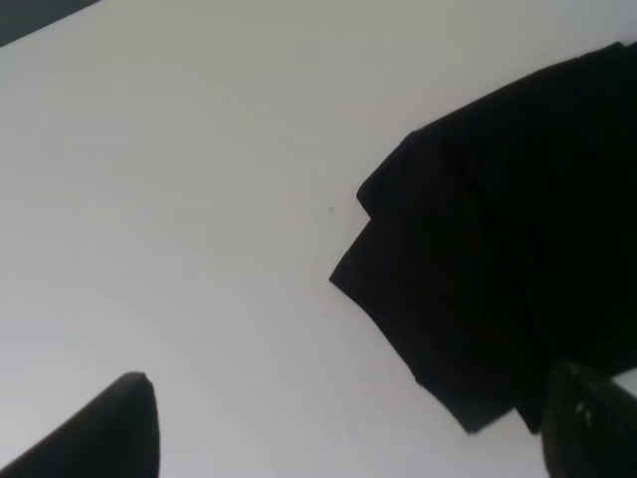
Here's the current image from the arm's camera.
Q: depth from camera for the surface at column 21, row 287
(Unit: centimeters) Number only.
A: 36.4
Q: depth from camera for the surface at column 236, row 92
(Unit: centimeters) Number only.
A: 36.7
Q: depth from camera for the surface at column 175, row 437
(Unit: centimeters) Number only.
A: 35.2
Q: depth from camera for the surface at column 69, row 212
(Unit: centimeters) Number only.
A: 36.6
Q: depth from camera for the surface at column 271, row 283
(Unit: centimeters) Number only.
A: 35.6
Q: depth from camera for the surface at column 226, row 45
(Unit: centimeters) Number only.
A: 37.0
